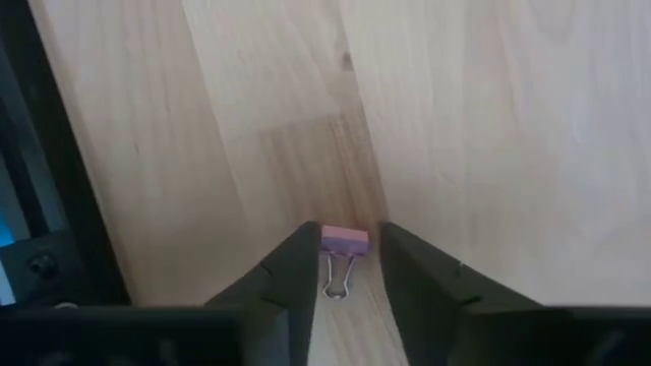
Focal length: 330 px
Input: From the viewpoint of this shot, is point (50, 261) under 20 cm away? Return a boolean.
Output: true
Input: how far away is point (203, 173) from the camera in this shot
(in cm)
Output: about 10.5 cm
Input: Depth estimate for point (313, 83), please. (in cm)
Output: about 10.1 cm
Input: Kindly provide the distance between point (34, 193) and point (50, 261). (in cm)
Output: about 2.2 cm
